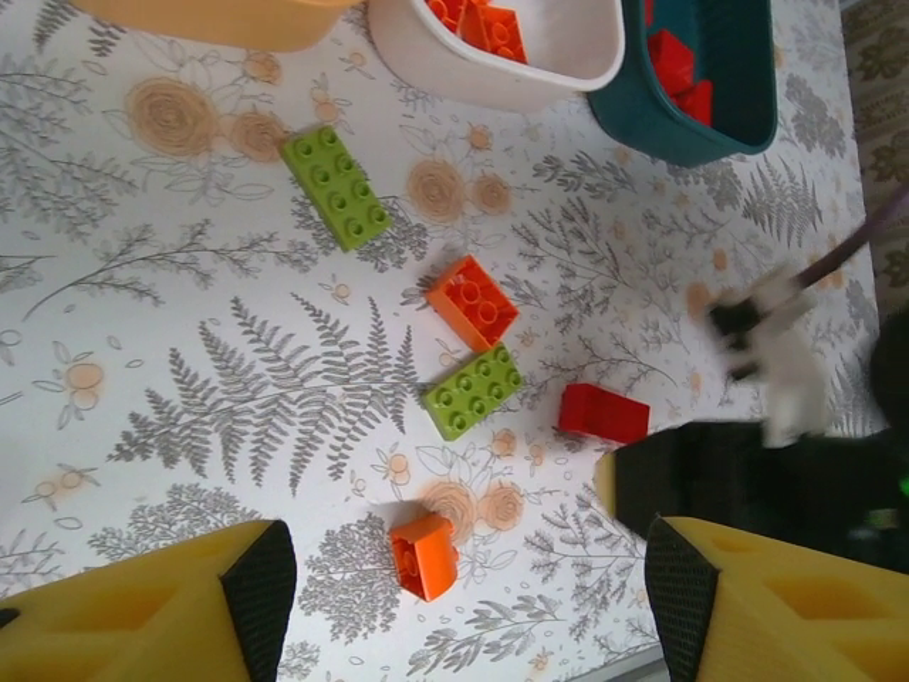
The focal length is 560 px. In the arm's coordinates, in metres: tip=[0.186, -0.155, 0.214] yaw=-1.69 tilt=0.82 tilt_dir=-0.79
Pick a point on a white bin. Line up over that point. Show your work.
White bin: at (573, 36)
Spot straight below the gripper: (234, 474)
Gap right in the picture ≈ 0.208 m
Gap up in the picture ≈ 0.295 m
Picture right, in the arm's axes = (cos(yaw), sin(yaw)) = (cos(-1.69), sin(-1.69)) = (-0.119, -0.993)
Picture up, in the arm's axes = (-sin(yaw), cos(yaw)) = (0.993, -0.119)
Move = gap right · picture right + gap up · picture up = 0.208 · (-0.119, -0.993) + 0.295 · (0.993, -0.119) = (0.268, -0.242) m
Target = tip + move = (0.186, -0.155) + (0.268, -0.242) = (0.454, -0.397) m
Distance to move = √(0.268² + (-0.242)²) = 0.361 m
Lined up before moving (within 0.02 m)? 0.361 ≥ 0.02, so no
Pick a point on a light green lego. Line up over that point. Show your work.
Light green lego: at (317, 157)
Spot straight below the gripper: (234, 474)
Gap right in the picture ≈ 0.032 m
Gap up in the picture ≈ 0.163 m
Picture right, in the arm's axes = (cos(yaw), sin(yaw)) = (cos(-1.69), sin(-1.69)) = (-0.119, -0.993)
Picture up, in the arm's axes = (-sin(yaw), cos(yaw)) = (0.993, -0.119)
Move = gap right · picture right + gap up · picture up = 0.032 · (-0.119, -0.993) + 0.163 · (0.993, -0.119) = (0.158, -0.051) m
Target = tip + move = (0.186, -0.155) + (0.158, -0.051) = (0.344, -0.206) m
Distance to move = √(0.158² + (-0.051)²) = 0.166 m
Lined up before moving (within 0.02 m)? 0.166 ≥ 0.02, so no
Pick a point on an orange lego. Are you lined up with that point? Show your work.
Orange lego: at (465, 294)
Spot straight below the gripper: (234, 474)
Gap right in the picture ≈ 0.122 m
Gap up in the picture ≈ 0.098 m
Picture right, in the arm's axes = (cos(yaw), sin(yaw)) = (cos(-1.69), sin(-1.69)) = (-0.119, -0.993)
Picture up, in the arm's axes = (-sin(yaw), cos(yaw)) = (0.993, -0.119)
Move = gap right · picture right + gap up · picture up = 0.122 · (-0.119, -0.993) + 0.098 · (0.993, -0.119) = (0.083, -0.133) m
Target = tip + move = (0.186, -0.155) + (0.083, -0.133) = (0.269, -0.288) m
Distance to move = √(0.083² + (-0.133)²) = 0.157 m
Lined up (within 0.02 m)? 0.157 ≥ 0.02, so no
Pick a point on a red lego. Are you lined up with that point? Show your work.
Red lego: at (591, 411)
Spot straight below the gripper: (234, 474)
Gap right in the picture ≈ 0.211 m
Gap up in the picture ≈ 0.029 m
Picture right, in the arm's axes = (cos(yaw), sin(yaw)) = (cos(-1.69), sin(-1.69)) = (-0.119, -0.993)
Picture up, in the arm's axes = (-sin(yaw), cos(yaw)) = (0.993, -0.119)
Move = gap right · picture right + gap up · picture up = 0.211 · (-0.119, -0.993) + 0.029 · (0.993, -0.119) = (0.004, -0.213) m
Target = tip + move = (0.186, -0.155) + (0.004, -0.213) = (0.190, -0.368) m
Distance to move = √(0.004² + (-0.213)²) = 0.213 m
Lined up (within 0.02 m)? 0.213 ≥ 0.02, so no
